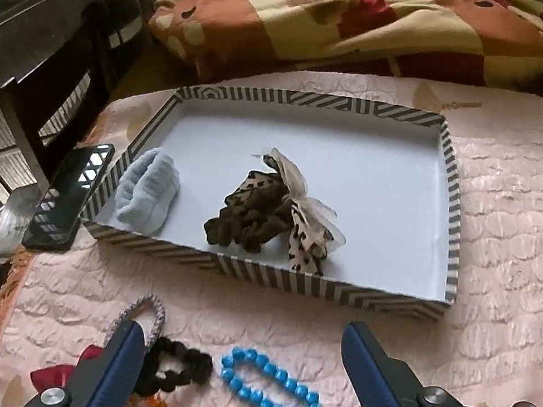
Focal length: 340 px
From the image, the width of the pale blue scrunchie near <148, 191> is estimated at 0.055 m.
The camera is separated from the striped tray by 0.244 m.
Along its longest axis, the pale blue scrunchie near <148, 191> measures 0.080 m.
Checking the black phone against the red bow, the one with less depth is the red bow.
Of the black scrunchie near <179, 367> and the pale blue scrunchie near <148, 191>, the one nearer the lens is the black scrunchie.
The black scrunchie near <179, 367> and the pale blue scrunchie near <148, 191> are 0.155 m apart.
